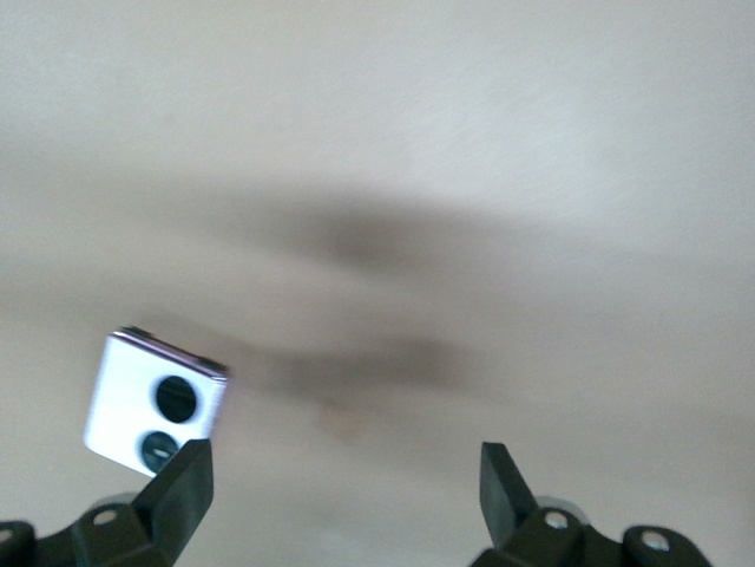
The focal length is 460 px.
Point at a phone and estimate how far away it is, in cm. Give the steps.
Position in the image: (158, 392)
Endpoints: (97, 382), (210, 430)
Apparent size = sqrt((210 - 97)^2 + (430 - 382)^2) = 123 px
Physical size ≈ 7.6 cm
Depth = focal length * physical size / apparent size = 460 * 7.6 / 123 = 28.4 cm
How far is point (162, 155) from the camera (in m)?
0.261
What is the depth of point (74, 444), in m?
0.314
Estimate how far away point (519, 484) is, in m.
0.121
